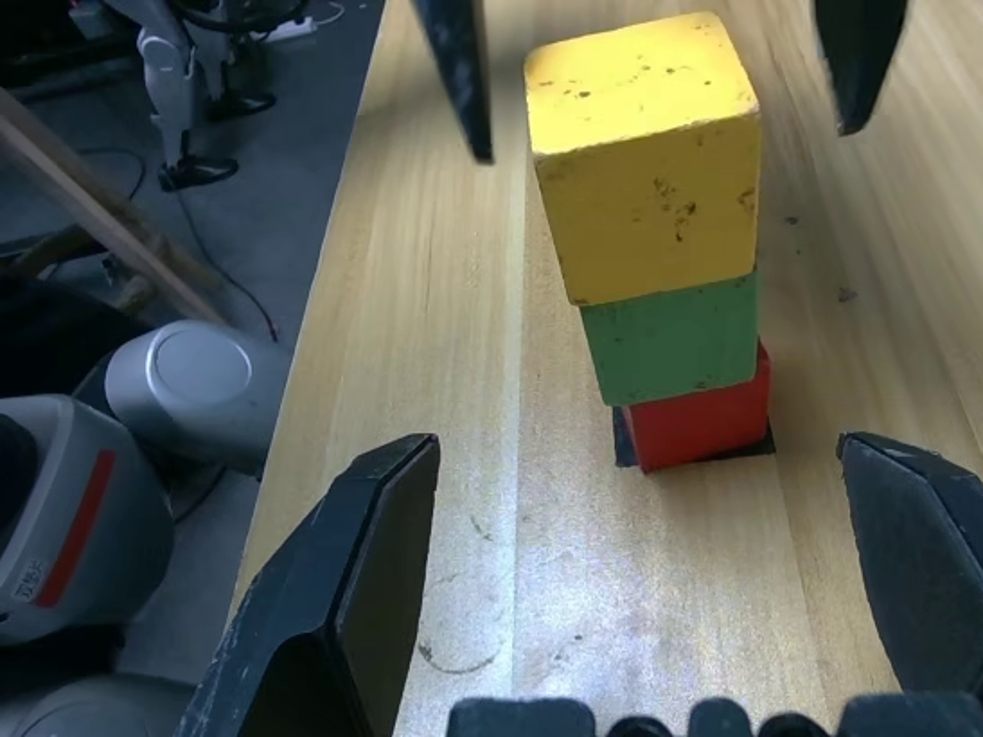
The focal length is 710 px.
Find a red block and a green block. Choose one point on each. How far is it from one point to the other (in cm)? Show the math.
Red block: at (703, 416), depth ~ 20.3 cm
Green block: at (674, 338), depth ~ 17.0 cm
Gap across the image ~ 2.2 cm
Depth gap = 20.3 - 17.0 = 3.3 cm
Straight-line distance = sqrt(gap across the image**2 + depth gap**2) = sqrt(2.2**2 + 3.3**2) = 4.0 cm
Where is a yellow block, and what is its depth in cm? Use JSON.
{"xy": [644, 151], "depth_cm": 12.8}
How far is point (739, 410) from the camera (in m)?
0.20
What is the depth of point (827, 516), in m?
0.20
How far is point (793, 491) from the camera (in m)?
0.21
